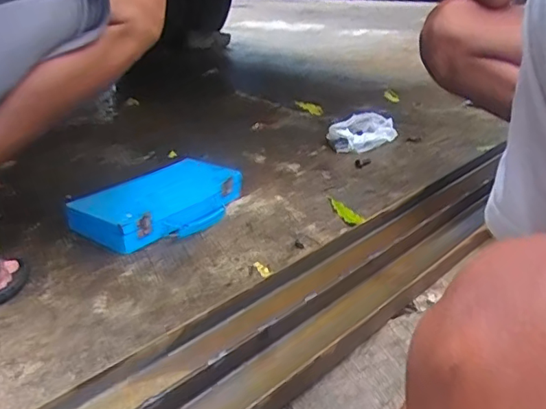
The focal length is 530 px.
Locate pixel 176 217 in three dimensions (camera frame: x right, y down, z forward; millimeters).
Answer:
(-162, 23, 890)

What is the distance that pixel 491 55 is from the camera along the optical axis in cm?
75.1

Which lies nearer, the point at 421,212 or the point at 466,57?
the point at 466,57

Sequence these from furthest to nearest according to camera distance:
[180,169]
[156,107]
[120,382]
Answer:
[156,107] > [180,169] > [120,382]

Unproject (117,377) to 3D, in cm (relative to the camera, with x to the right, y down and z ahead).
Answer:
(-17.0, 18.9, 58.0)

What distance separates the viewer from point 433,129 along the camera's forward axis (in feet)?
4.88

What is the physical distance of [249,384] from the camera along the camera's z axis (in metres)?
0.60

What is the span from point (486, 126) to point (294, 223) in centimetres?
78.1

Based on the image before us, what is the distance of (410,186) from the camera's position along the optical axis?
114.2 cm

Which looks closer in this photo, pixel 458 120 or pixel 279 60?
pixel 458 120

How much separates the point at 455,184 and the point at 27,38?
30.51 inches

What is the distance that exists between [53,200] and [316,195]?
50.9cm

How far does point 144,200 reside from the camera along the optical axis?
89.5cm

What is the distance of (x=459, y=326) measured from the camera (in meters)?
0.19

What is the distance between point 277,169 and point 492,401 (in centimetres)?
104.3

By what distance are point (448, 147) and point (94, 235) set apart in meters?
0.93

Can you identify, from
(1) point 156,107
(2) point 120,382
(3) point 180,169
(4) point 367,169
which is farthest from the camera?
(1) point 156,107

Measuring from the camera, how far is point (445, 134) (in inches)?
56.99

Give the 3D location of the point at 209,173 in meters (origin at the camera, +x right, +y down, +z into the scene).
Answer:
(-0.122, -0.060, 1.023)

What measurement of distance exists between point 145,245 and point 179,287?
5.17 inches

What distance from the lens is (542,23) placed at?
0.27 m

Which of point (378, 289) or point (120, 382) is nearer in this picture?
point (120, 382)

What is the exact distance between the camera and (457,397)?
0.18 meters
